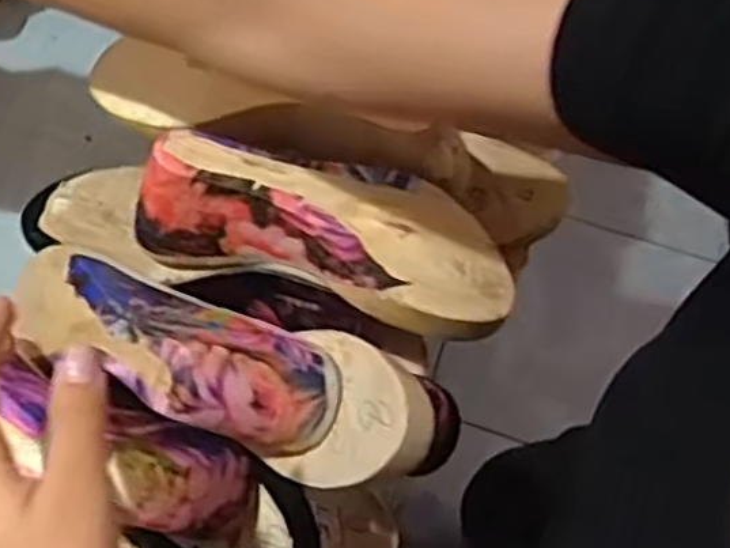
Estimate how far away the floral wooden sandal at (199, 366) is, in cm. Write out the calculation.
Endpoints: (29, 262), (425, 459)
True size: about 23.2 cm
Size in pixels = sqrt((425 - 29)^2 + (459 - 262)^2) = 442 px
Focal length: about 870 px
Distance from the camera = focal length * true size / size in pixels = 870 * 23.2 / 442 = 45.7 cm
